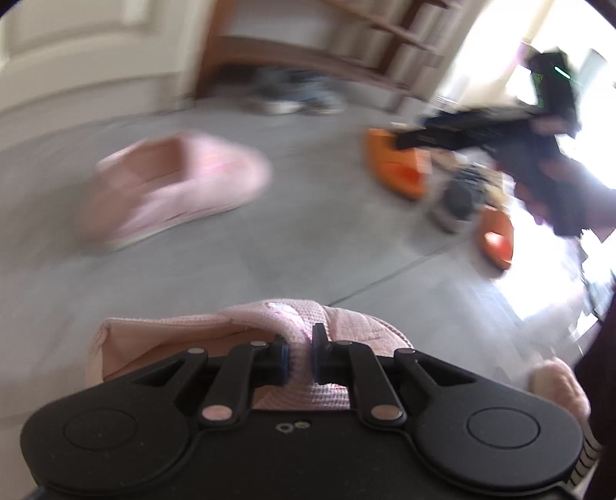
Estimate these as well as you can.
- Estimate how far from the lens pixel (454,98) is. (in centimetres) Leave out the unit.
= 170.0
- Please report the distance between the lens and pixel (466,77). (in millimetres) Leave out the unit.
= 1547
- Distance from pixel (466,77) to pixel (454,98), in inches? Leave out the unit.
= 8.3
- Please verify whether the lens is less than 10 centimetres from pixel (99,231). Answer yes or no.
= no
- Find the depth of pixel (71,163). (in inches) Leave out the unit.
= 12.2
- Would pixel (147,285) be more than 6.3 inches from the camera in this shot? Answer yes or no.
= yes
